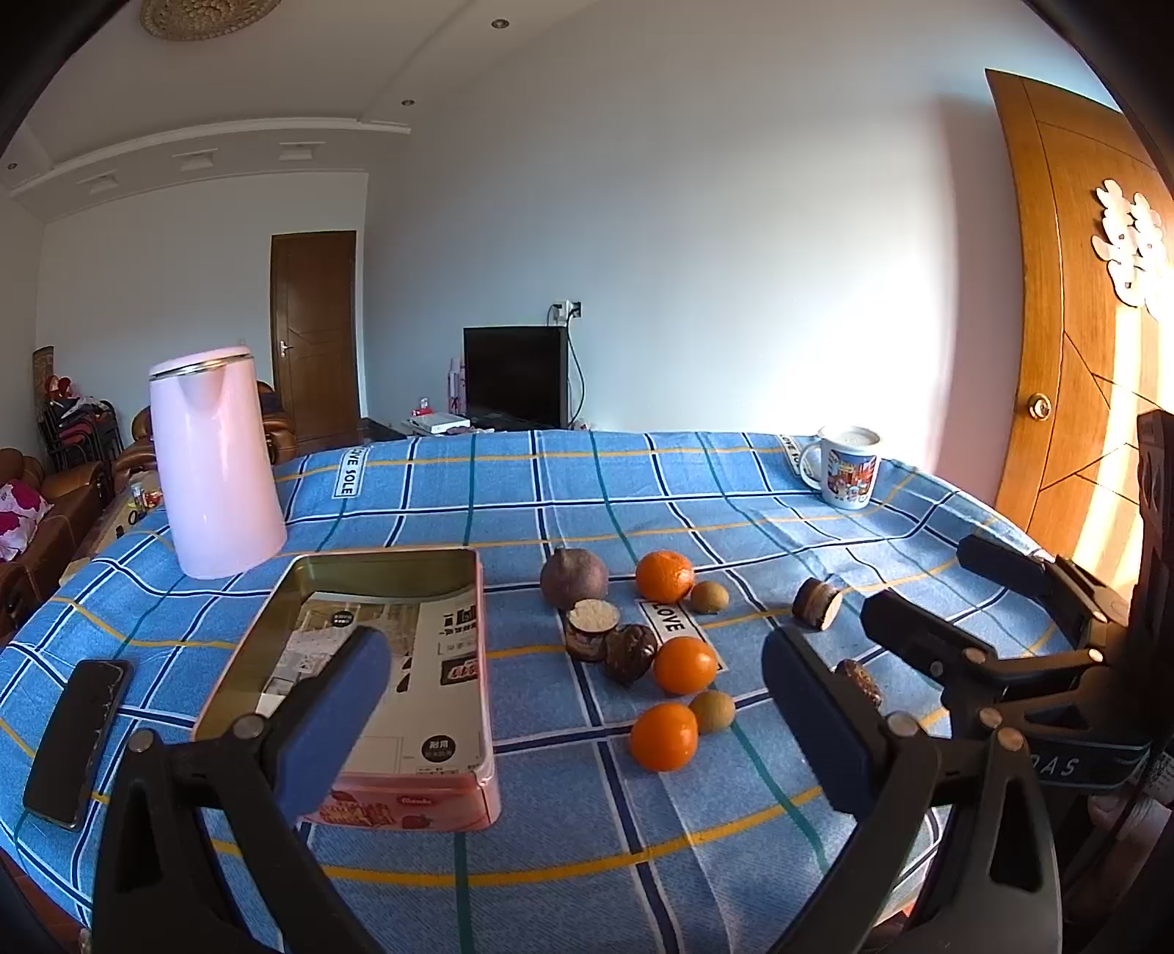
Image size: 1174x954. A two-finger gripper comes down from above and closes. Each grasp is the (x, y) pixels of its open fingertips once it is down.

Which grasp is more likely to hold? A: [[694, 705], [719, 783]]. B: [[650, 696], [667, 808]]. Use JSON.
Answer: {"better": "B", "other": "slips"}

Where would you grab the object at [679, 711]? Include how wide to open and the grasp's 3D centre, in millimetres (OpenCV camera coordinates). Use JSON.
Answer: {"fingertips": [[610, 736], [715, 756]], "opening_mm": 56, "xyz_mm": [46, 127, 205]}

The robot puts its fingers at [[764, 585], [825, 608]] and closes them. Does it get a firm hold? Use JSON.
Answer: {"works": false, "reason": "finger_hits_object"}

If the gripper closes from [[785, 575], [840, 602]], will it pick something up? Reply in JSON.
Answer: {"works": false, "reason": "misses"}

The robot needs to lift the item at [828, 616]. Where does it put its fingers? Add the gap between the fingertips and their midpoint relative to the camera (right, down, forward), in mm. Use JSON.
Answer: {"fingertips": [[782, 601], [847, 622]], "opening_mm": 58, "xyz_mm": [190, 86, 311]}

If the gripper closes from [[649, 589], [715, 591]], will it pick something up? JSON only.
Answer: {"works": false, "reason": "finger_hits_object"}

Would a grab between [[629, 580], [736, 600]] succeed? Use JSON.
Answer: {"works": true}

